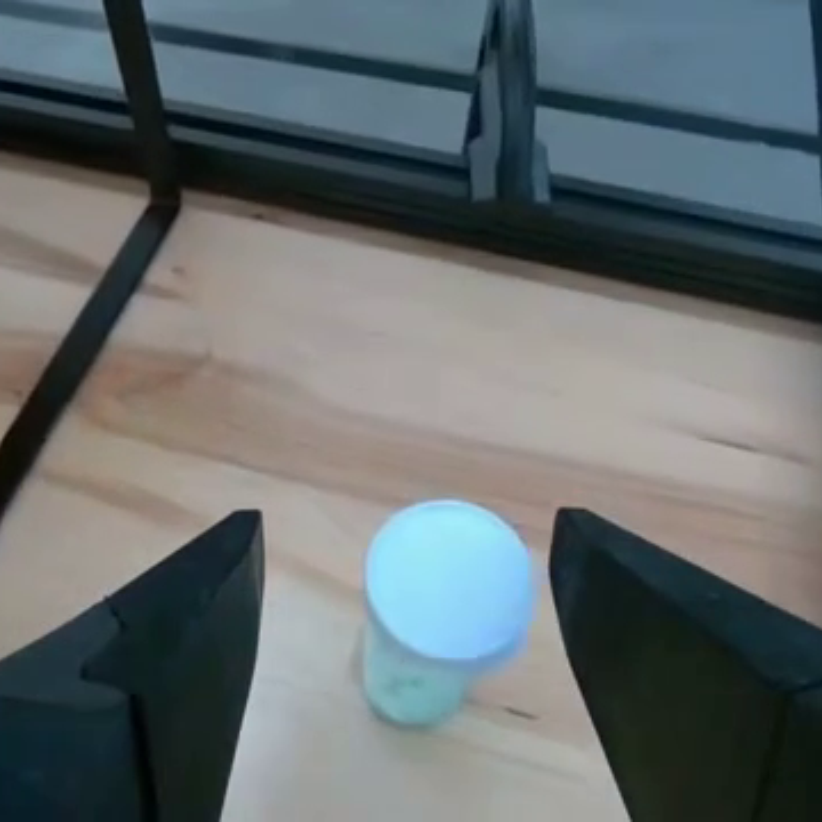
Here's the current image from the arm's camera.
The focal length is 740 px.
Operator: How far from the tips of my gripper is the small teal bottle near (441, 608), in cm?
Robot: 1.3 cm, roughly.
